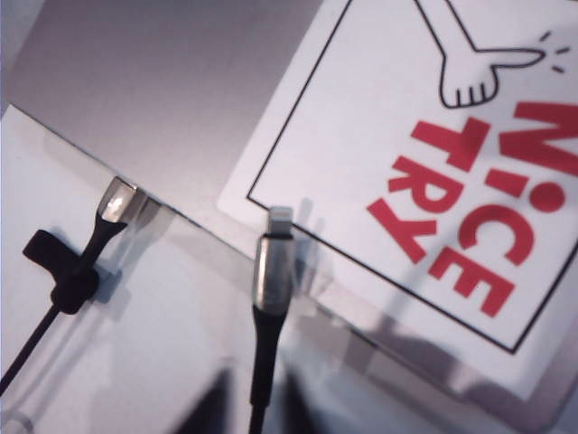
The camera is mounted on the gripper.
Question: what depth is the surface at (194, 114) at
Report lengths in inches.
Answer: The depth is 5.2 in.

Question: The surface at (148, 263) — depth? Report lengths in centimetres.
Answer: The surface at (148, 263) sits about 15.5 cm away.

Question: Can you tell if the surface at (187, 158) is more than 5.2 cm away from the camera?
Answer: yep

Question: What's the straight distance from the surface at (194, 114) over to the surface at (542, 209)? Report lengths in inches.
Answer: Roughly 4.0 in.

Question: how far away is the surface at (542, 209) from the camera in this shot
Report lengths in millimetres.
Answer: About 88 mm.

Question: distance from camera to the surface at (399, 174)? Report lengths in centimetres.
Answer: The depth is 10.1 cm.

